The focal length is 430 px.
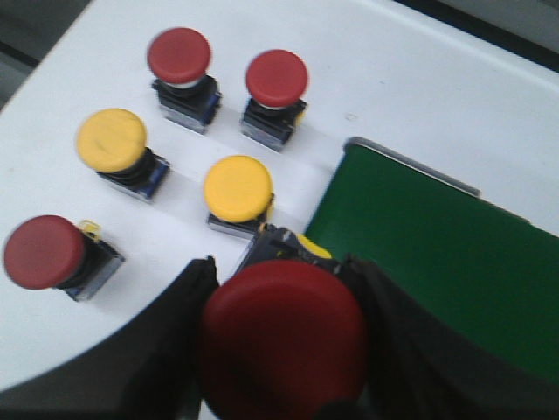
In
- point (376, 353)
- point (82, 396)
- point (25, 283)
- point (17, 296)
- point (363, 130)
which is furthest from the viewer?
point (363, 130)

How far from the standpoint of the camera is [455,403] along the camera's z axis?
0.205ft

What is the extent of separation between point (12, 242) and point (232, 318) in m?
0.17

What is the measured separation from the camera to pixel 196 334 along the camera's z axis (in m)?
0.10

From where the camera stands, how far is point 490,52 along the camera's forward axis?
0.36 metres

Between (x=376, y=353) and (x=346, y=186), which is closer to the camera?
(x=376, y=353)

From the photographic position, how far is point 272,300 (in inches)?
3.81

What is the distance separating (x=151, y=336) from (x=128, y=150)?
0.17 meters

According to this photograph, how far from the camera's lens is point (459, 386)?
0.06m

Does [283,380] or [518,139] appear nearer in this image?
[283,380]

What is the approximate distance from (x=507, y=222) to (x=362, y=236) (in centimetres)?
8.3

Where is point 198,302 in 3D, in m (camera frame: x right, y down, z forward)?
(-0.020, 0.027, 0.104)

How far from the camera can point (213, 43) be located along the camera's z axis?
34.4cm

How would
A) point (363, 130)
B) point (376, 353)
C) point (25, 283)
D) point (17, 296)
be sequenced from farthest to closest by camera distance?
point (363, 130), point (17, 296), point (25, 283), point (376, 353)

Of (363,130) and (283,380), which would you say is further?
(363,130)

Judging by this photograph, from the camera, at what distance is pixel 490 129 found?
33.7 cm

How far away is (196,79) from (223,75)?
8.3 centimetres

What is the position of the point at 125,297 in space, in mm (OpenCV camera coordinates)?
(-102, 70, 283)

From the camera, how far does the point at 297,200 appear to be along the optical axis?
1.016 ft

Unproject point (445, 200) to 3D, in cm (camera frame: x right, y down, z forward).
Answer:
(9.4, 0.6, 24.3)

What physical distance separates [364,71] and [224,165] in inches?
6.64

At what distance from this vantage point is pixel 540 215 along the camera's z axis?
0.32 metres

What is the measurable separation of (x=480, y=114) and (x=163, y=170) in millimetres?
246
